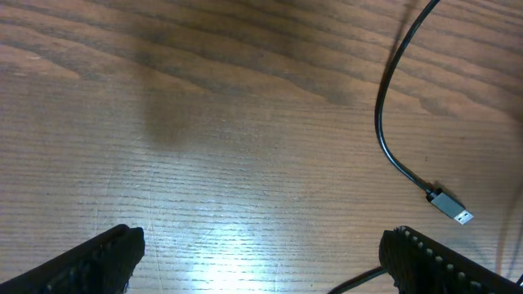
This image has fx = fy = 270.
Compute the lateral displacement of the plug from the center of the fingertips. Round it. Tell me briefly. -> It comes to 15 centimetres to the right.
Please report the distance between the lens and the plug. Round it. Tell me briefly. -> Somewhere near 22 centimetres.
